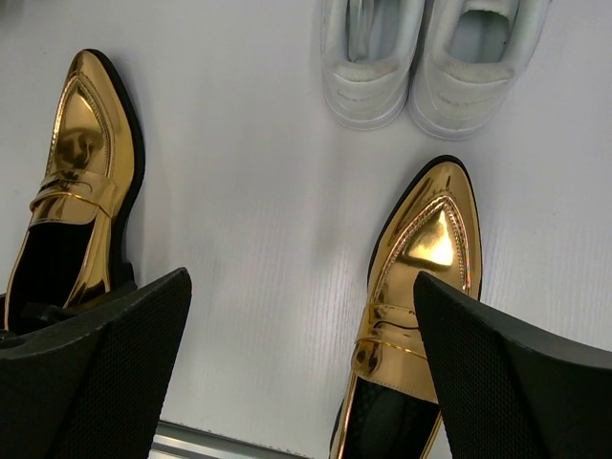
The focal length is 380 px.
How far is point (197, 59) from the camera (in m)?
0.373
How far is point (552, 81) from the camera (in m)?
0.310
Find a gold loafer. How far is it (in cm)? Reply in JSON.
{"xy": [387, 420], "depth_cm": 27.1}
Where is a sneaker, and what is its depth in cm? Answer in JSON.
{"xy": [370, 35], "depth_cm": 29.4}
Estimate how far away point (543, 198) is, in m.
0.315
